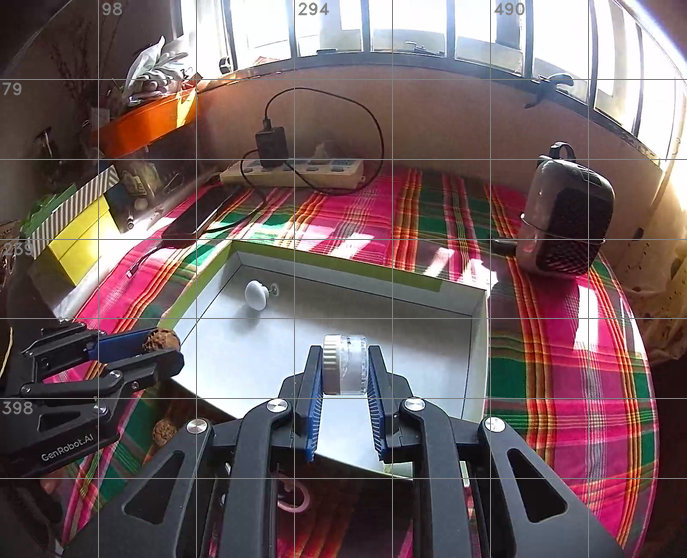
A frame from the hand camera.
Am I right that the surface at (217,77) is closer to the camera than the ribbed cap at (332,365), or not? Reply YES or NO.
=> NO
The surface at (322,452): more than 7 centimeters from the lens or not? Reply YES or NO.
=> YES
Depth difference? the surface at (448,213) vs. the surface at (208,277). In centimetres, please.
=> 10.5 centimeters
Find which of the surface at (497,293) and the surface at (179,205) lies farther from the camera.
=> the surface at (179,205)
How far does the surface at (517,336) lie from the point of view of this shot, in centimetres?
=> 19.5 centimeters
